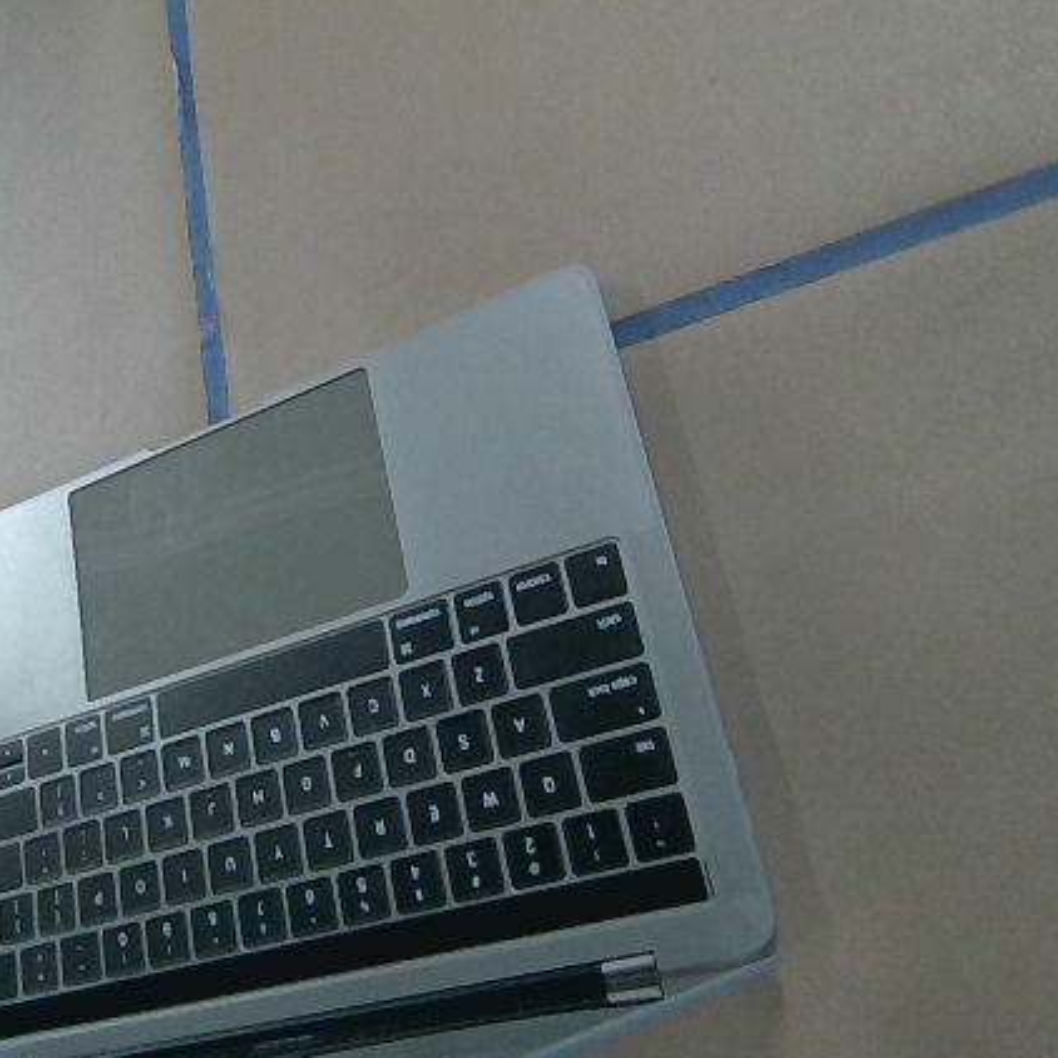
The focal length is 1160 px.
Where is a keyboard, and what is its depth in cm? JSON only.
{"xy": [434, 778], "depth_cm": 35.5}
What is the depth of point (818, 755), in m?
0.31
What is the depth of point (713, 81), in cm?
37.7
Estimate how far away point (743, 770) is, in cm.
32.1
